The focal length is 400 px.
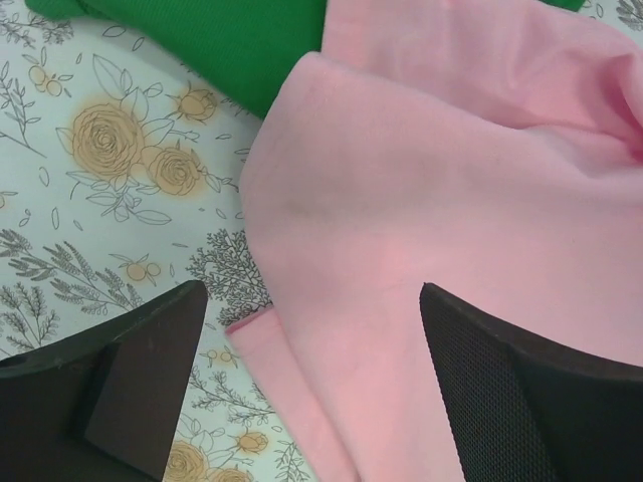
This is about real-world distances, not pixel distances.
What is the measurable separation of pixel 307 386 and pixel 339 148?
0.515 ft

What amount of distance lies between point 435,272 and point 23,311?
0.259 meters

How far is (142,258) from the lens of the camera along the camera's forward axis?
23.7 centimetres

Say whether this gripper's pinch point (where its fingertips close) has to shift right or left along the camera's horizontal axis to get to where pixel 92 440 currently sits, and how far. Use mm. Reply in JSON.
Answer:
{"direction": "left", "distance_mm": 42}

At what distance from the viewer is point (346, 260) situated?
0.237 m

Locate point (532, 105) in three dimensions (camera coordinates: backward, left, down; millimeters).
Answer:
(-214, -121, -76)

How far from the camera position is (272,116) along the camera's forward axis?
18.6cm

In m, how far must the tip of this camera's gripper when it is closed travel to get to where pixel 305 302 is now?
0.096

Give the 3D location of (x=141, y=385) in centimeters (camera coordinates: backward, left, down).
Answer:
(-9.6, 4.3, 3.5)

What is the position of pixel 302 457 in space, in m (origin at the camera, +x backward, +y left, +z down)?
(-0.273, 0.008, 0.148)

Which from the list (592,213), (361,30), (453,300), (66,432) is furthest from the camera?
(592,213)

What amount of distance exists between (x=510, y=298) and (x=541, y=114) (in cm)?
10.9

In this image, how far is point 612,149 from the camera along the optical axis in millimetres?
219

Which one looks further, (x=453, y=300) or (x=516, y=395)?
(x=453, y=300)

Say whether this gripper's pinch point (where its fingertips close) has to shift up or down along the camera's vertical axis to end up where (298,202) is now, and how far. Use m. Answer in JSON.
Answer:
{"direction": "up", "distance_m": 0.041}

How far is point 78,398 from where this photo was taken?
0.072 meters

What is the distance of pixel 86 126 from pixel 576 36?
0.251 meters

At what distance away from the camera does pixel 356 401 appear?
0.261 m

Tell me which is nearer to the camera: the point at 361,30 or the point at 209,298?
the point at 361,30

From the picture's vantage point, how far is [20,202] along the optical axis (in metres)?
0.229

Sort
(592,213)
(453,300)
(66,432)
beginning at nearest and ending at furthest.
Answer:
(66,432) < (453,300) < (592,213)

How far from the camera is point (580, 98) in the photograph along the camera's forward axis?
0.700ft

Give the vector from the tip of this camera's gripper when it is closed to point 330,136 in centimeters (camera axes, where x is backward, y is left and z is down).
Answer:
(-3.5, -0.9, -6.9)

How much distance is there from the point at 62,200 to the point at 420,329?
9.03 inches

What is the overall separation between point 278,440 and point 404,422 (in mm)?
87

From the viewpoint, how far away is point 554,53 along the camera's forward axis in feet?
0.601

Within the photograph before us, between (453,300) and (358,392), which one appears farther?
(358,392)
